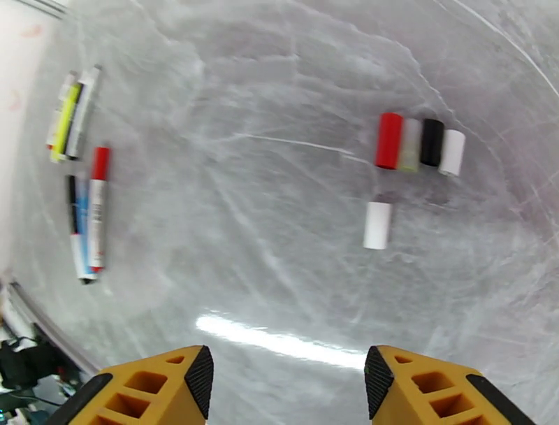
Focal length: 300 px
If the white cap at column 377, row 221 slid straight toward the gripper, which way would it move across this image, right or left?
Left.
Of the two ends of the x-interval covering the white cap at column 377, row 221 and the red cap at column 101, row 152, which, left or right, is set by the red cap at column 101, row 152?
Left.
